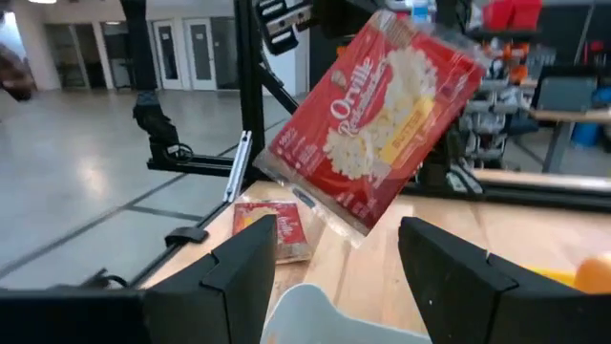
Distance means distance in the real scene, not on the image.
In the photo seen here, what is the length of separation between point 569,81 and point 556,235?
1.720 m

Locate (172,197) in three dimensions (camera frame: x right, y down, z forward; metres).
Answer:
(-1.076, 0.190, 2.454)

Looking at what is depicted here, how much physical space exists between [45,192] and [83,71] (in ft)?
10.261

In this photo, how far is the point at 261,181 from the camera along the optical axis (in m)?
0.651

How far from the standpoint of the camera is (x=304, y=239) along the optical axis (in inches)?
16.80

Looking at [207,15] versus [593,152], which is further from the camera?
[207,15]

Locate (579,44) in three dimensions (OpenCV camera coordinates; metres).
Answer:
(3.120, -1.474, 3.488)

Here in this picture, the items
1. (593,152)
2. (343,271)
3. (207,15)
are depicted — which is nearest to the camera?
(343,271)

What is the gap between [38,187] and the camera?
2.606 m

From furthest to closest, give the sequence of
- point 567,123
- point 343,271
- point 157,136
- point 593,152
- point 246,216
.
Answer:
point 593,152
point 567,123
point 157,136
point 246,216
point 343,271

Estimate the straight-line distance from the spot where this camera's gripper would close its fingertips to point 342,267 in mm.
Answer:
299

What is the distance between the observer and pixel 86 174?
114.51 inches

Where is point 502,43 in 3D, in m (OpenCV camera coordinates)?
(1.111, -0.738, 1.732)

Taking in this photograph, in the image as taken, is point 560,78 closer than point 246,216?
No

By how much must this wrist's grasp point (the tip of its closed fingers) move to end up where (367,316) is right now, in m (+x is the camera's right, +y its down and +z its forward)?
(0.051, 0.128, 0.206)

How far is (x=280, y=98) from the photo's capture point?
579 millimetres

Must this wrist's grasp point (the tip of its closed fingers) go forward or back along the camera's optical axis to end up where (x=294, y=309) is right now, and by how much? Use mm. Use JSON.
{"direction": "forward", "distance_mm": 134}

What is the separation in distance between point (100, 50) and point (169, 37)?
3.416 ft

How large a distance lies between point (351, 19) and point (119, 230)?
2.175m

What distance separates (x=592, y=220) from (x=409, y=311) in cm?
39.0

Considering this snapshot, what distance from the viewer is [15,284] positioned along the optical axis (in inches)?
60.12

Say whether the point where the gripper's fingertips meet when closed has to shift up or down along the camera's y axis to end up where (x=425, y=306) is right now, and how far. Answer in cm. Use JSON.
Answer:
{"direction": "down", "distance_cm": 1.9}

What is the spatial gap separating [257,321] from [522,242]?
479mm

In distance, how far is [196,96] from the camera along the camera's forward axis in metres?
5.228

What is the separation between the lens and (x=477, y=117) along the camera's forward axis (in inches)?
75.03

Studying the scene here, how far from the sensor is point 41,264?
1.669m

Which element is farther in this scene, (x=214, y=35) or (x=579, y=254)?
(x=214, y=35)
